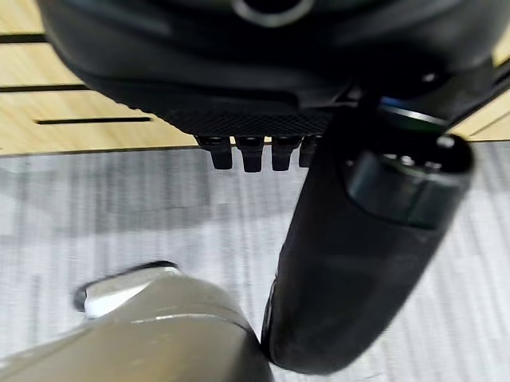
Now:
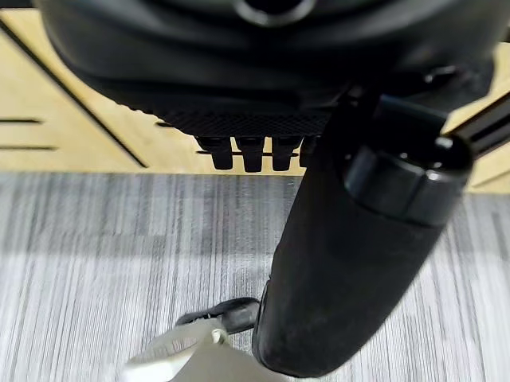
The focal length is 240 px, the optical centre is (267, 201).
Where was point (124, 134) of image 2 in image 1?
hidden
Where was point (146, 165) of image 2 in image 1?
hidden
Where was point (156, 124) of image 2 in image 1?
hidden
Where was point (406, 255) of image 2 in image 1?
on the gripper
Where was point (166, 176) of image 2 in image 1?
hidden
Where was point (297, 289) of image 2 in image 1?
on the gripper
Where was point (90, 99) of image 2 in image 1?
hidden
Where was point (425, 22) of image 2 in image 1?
on the gripper
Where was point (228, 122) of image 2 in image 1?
on the gripper
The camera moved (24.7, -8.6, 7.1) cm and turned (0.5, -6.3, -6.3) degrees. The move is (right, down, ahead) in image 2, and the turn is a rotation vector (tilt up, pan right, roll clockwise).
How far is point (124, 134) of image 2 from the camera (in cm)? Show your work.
Match in image 1: hidden, so can't triangulate
Depth ≈ 38.3 cm
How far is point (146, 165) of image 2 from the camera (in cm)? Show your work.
Match in image 1: hidden, so can't triangulate
Depth ≈ 51.5 cm
